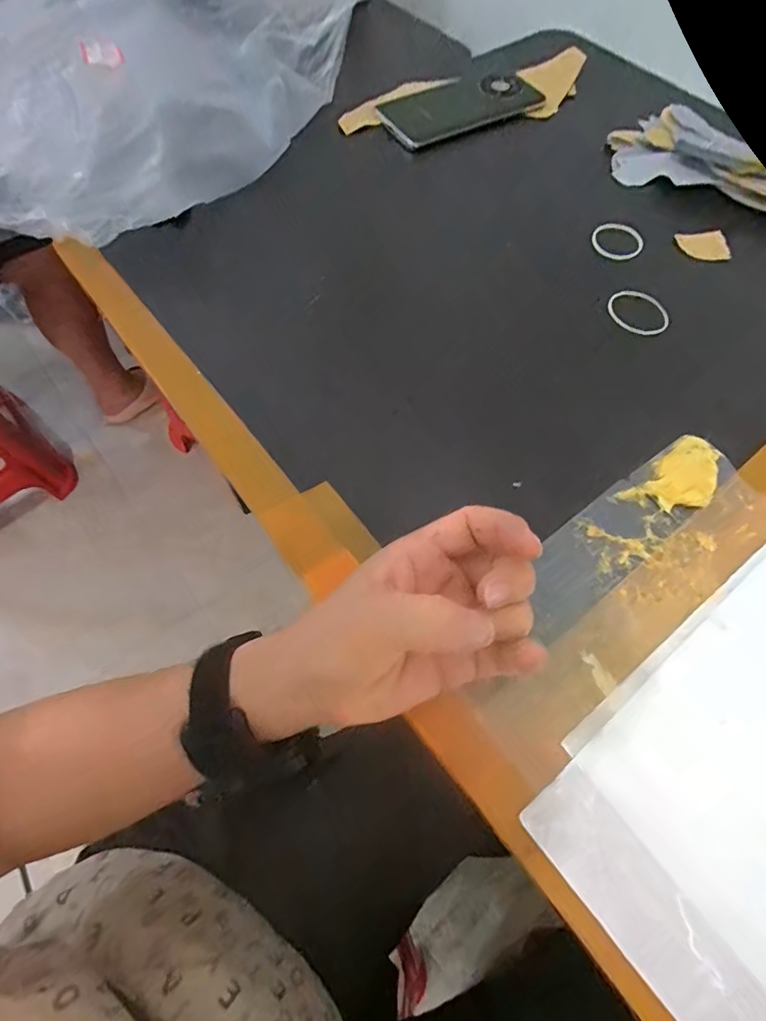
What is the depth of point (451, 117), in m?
0.47
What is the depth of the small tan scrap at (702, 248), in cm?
40.1
